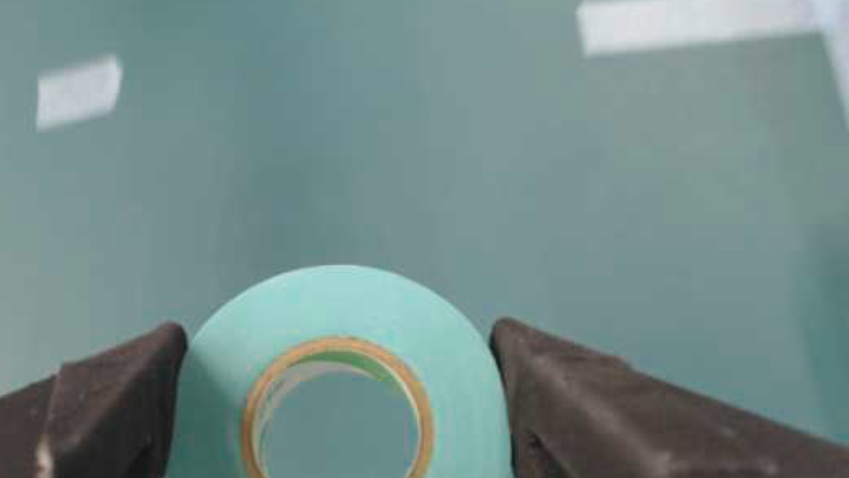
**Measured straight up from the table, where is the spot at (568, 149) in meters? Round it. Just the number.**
0.00

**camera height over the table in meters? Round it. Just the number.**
0.27

